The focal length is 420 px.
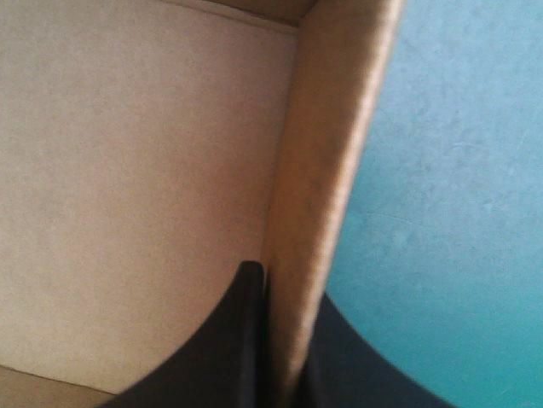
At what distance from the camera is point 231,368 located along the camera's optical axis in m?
0.07

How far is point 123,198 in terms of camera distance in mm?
177

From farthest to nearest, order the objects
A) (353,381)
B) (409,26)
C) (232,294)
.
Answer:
(409,26), (232,294), (353,381)

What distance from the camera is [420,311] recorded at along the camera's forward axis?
0.18 meters

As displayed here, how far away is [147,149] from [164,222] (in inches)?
1.24

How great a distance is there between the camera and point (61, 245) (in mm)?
184

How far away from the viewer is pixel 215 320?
0.09 meters

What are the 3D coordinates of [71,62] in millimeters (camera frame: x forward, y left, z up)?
(160, 77, 54)

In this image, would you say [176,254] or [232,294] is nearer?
[232,294]

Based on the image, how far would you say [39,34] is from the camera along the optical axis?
0.512 feet

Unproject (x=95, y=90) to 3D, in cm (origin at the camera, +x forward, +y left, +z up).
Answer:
(16.3, 6.8, 4.4)

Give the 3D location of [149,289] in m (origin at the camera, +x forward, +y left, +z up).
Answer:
(0.189, 0.054, -0.038)

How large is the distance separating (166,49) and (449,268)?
144 millimetres

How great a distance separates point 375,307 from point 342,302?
14mm

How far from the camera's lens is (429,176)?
167mm

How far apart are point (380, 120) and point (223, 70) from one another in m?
0.06

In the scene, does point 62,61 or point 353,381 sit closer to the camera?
point 353,381

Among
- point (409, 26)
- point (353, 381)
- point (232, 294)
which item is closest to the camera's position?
point (353, 381)

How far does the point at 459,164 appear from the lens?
0.542ft

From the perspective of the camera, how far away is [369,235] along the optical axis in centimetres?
17.6

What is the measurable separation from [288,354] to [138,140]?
0.12 metres

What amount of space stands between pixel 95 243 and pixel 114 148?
4.3cm
